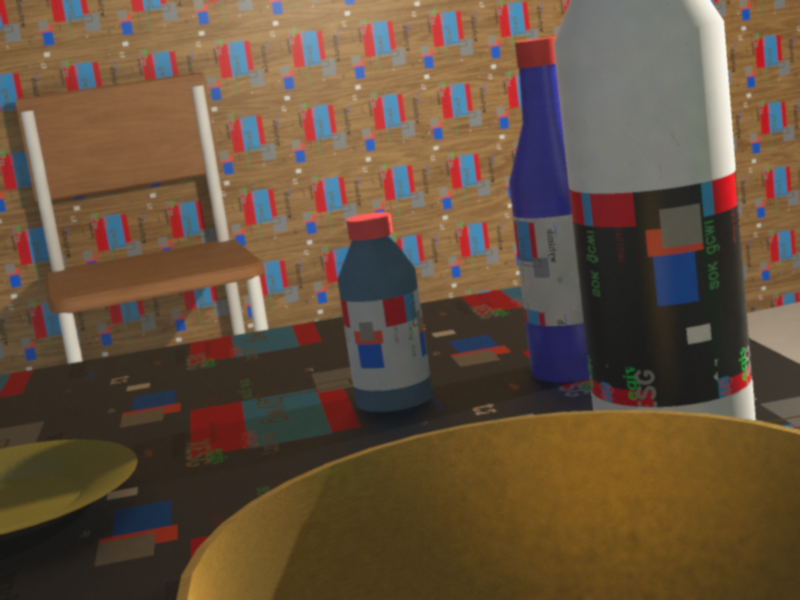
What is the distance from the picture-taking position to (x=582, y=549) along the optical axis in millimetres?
445

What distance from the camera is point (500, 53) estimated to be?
3.113 metres

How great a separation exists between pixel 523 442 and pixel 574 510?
0.031 meters

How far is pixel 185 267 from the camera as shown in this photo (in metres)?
2.646

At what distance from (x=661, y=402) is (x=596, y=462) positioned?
0.234m

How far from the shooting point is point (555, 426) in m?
0.437

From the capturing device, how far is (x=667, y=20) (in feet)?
2.032

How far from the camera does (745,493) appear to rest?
1.343ft

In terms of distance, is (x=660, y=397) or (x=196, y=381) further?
(x=196, y=381)

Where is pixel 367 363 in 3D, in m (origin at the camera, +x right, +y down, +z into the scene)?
(-0.022, 0.043, 0.850)

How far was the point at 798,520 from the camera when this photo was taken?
0.394 m

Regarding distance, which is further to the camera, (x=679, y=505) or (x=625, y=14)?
(x=625, y=14)

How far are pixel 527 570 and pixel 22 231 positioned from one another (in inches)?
102.24

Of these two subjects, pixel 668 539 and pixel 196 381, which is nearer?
pixel 668 539

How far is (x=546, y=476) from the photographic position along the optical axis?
44.1cm

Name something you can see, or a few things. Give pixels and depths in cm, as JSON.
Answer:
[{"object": "bottle", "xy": [382, 319], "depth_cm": 84.0}]

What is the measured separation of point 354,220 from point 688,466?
1.496ft

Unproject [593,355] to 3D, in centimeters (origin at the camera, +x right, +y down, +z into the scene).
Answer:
(10.6, 3.0, 68.6)
